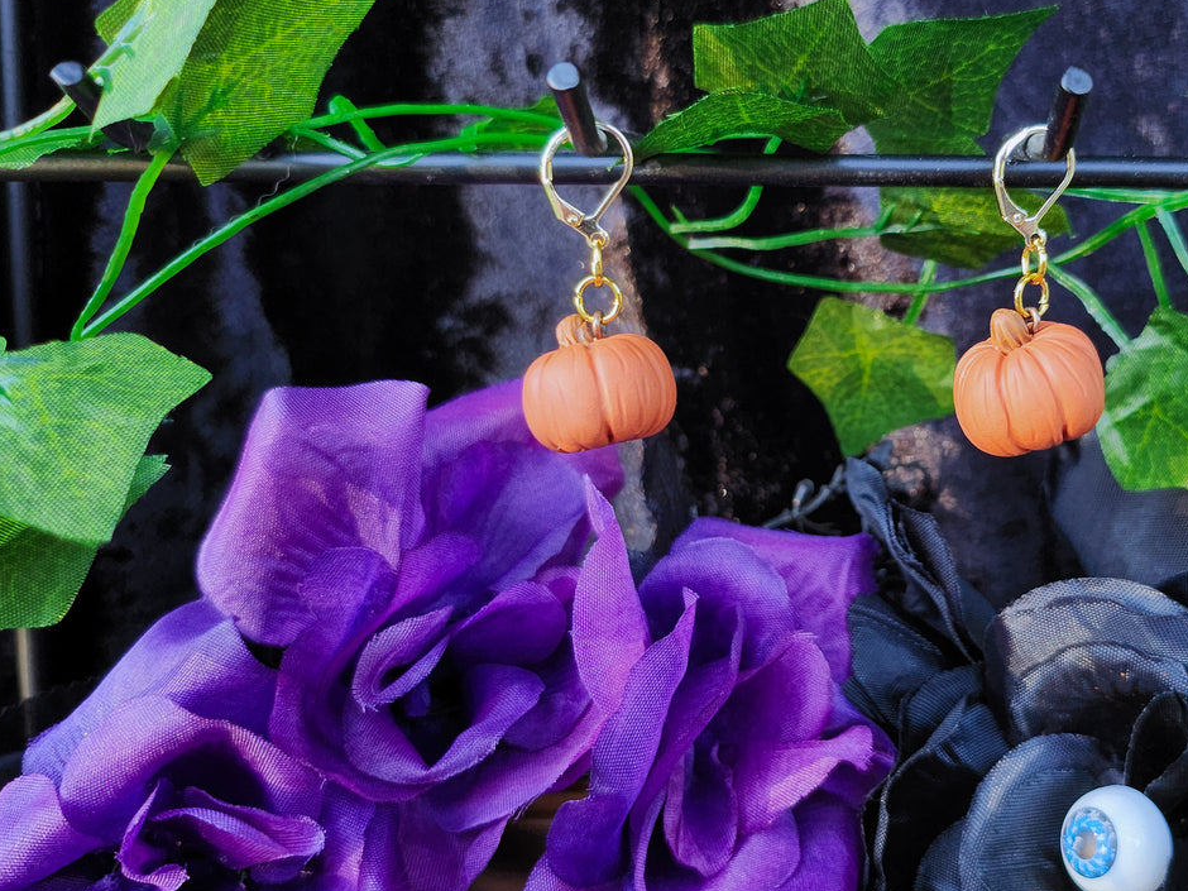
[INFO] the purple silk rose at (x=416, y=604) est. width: 55 millimetres
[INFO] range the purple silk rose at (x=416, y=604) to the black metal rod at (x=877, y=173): 71 millimetres
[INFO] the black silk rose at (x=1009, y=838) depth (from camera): 169 millimetres
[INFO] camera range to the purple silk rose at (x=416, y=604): 176 millimetres
